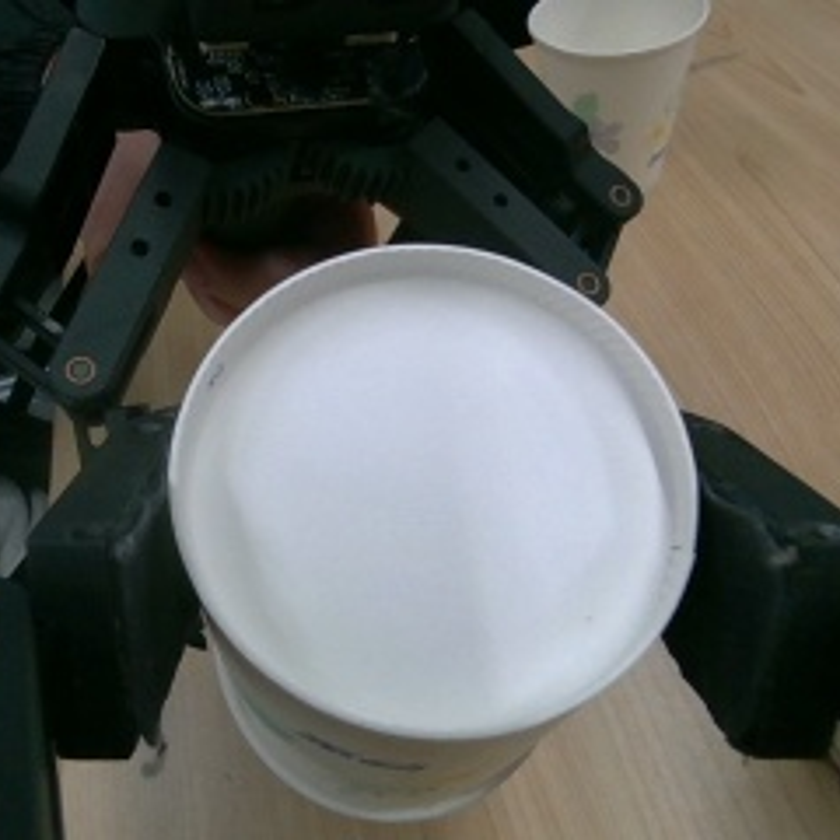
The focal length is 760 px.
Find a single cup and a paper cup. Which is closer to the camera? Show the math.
Single cup: pixel (617, 61), depth ≈ 30.0 cm
Paper cup: pixel (425, 488), depth ≈ 7.7 cm
Compare the depths: 7.7 < 30.0
Closer to the camera: paper cup
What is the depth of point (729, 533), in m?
0.073
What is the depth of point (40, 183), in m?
0.129
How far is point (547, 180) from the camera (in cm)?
15.6
